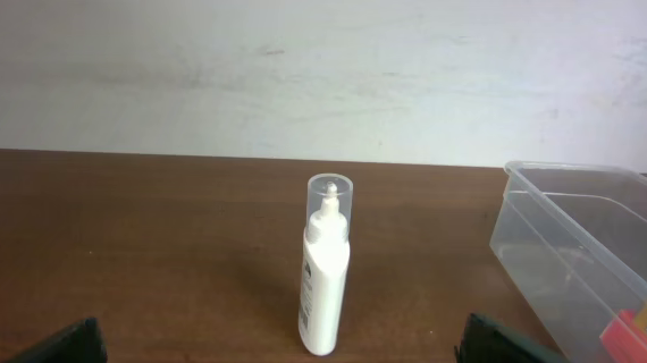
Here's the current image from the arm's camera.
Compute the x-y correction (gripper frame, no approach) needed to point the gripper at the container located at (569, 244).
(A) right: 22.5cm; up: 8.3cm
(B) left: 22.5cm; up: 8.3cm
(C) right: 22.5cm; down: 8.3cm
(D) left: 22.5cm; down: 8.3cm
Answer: (C) right: 22.5cm; down: 8.3cm
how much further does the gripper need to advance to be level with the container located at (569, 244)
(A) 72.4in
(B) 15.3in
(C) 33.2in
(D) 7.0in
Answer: (D) 7.0in
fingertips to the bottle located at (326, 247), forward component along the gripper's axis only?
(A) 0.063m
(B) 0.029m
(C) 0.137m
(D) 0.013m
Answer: (C) 0.137m
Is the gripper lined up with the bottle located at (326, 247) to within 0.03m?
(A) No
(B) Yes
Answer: (A) No
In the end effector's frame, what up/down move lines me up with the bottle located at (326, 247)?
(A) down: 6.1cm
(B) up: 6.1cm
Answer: (A) down: 6.1cm
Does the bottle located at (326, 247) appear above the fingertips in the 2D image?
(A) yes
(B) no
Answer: (A) yes
